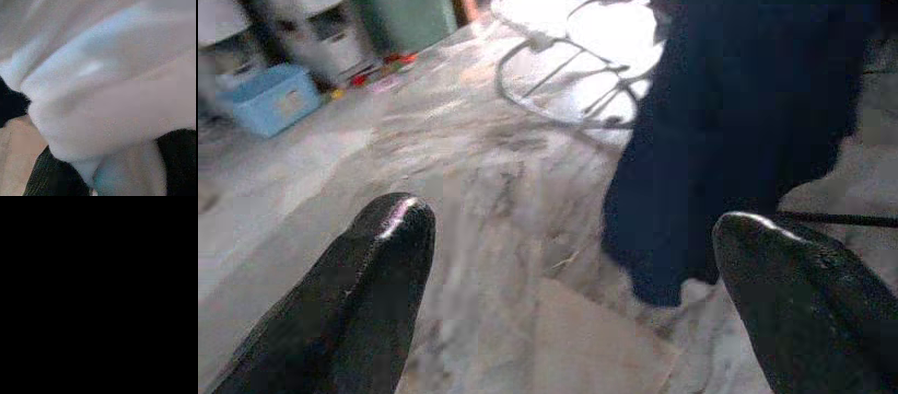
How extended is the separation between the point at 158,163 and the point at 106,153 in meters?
0.014

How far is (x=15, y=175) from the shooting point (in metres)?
0.810

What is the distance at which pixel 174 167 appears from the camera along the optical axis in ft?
0.191

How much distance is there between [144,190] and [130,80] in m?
0.028

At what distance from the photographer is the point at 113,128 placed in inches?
2.25

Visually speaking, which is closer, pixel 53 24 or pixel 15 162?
pixel 53 24

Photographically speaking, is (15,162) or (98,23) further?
(15,162)

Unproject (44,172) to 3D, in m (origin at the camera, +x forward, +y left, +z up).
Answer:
(0.064, 0.015, -0.021)

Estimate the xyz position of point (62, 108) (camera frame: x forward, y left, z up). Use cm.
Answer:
(5.8, 0.9, -0.3)

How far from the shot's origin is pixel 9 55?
0.062 metres

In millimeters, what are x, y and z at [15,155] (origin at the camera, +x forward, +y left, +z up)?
(858, 306, -215)

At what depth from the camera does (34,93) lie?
0.062 metres

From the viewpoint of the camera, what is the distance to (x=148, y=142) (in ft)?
0.197

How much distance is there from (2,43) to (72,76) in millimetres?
20

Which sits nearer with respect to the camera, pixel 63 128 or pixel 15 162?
pixel 63 128

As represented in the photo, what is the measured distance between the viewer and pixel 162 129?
0.194 feet

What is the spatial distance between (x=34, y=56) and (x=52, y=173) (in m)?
0.031

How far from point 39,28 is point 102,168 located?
39mm

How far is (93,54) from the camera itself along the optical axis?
5.6 centimetres

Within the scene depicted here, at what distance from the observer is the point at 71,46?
0.189ft

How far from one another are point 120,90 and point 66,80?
14 mm
